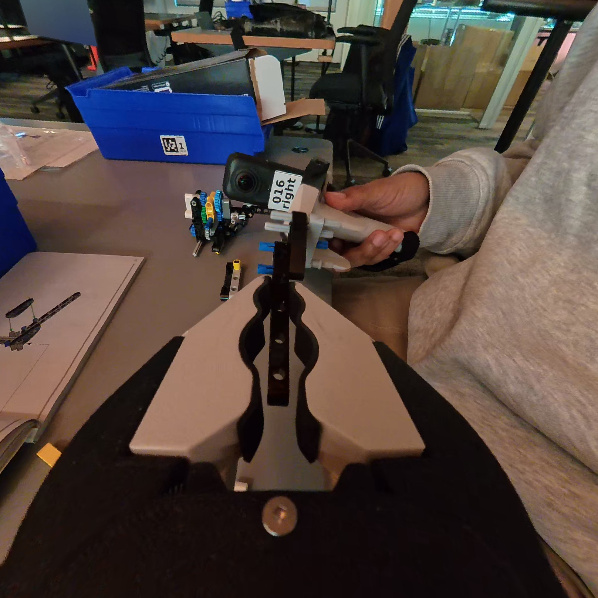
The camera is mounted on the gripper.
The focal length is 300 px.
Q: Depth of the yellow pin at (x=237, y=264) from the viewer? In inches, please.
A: 11.9 in
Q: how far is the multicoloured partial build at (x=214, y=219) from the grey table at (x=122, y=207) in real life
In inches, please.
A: 6.5 in
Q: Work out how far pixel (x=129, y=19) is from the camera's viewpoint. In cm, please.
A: 194.6 cm
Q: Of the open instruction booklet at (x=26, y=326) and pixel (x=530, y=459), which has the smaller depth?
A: pixel (x=530, y=459)
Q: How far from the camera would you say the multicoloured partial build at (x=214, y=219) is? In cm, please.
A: 33.1 cm
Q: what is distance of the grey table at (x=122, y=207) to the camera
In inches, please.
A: 15.7 in
